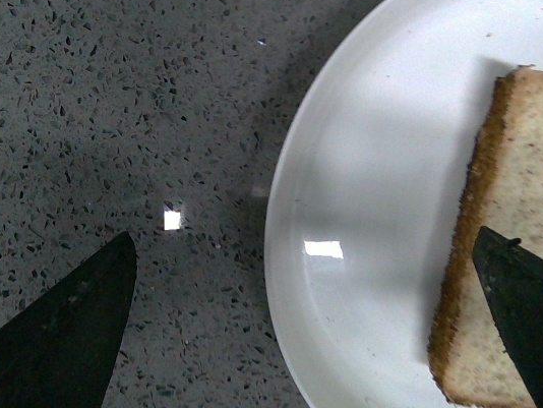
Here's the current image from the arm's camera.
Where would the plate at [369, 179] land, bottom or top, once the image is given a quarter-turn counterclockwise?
top
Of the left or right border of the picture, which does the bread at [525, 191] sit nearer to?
right
